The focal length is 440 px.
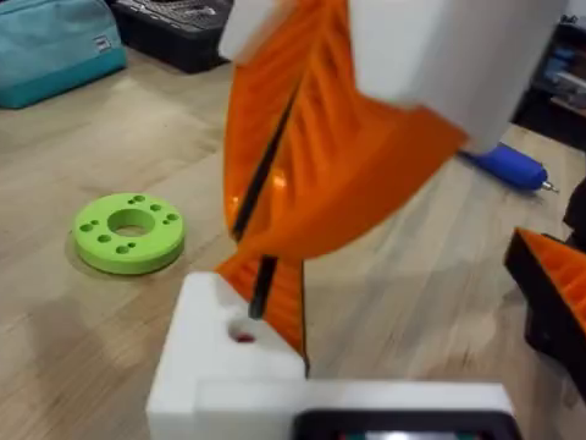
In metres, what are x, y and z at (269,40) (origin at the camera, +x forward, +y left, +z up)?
(0.149, 0.008, 0.060)

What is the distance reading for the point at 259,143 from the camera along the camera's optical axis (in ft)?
0.489

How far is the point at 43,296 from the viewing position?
0.327m

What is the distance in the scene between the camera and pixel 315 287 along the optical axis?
396mm

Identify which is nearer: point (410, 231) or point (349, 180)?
point (349, 180)

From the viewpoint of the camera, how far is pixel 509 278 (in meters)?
0.472

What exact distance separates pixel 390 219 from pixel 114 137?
328 millimetres

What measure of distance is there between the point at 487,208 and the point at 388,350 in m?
0.310

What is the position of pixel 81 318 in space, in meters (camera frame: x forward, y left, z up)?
(0.319, 0.150, -0.070)

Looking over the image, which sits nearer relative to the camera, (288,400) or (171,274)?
(288,400)

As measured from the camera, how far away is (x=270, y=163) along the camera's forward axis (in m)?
0.135

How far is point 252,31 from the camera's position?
151 millimetres

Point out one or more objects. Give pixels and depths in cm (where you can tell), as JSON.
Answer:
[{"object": "thin dark screw", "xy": [261, 275]}, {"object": "lime-green ring", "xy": [131, 232]}, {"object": "blue screwdriver", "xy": [507, 164], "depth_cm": 63.0}]

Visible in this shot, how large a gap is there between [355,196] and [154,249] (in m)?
0.282

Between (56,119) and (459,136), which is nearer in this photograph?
(459,136)

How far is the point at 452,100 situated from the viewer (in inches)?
3.83

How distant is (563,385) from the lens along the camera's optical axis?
369 millimetres

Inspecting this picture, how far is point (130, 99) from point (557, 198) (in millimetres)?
621
